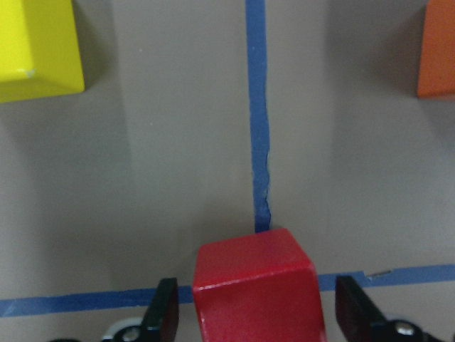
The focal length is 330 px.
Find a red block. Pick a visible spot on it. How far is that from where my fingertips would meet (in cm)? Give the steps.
Where the fingertips would meet: pixel (255, 290), depth ≈ 16.0 cm
Red block: pixel (257, 288), depth ≈ 13.1 cm
Forward = object depth - fingertip depth = 13.1 - 16.0 = -2.9 cm
Right of the fingertips ≈ -0.2 cm
Down from the fingertips ≈ -1.2 cm
Total distance = sqrt(forward^2 + right^2 + down^2) = sqrt((-2.9)^2 + (-0.2)^2 + (-1.2)^2) = 3.1 cm
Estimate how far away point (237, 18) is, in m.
0.16
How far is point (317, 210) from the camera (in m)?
0.18
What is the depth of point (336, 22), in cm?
16.6
